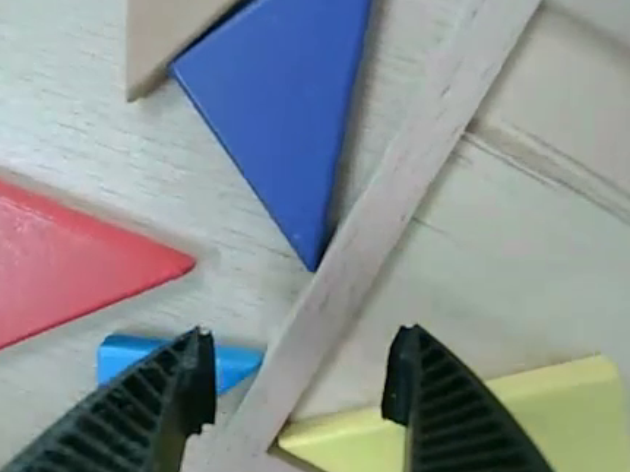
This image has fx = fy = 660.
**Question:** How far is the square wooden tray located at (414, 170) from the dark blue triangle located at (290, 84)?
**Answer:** 2.9 cm.

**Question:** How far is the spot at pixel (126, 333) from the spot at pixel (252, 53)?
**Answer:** 6.7 cm.

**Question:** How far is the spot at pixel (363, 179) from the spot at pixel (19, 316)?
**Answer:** 7.9 cm.

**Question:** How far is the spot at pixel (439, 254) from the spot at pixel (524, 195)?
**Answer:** 2.0 cm.

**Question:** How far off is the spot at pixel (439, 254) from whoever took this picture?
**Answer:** 13.7 cm.

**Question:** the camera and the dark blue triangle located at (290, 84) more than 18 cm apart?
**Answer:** Nope.

